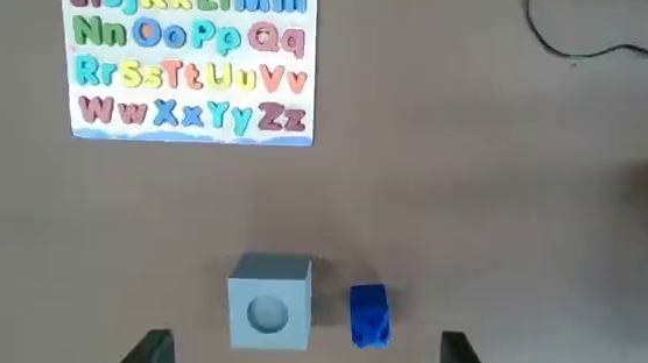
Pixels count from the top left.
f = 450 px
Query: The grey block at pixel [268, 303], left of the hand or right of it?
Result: left
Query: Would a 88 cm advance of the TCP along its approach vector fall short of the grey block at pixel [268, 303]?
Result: no
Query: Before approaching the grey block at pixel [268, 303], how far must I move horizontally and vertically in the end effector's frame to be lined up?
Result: left by 7.5 cm, down by 12.9 cm
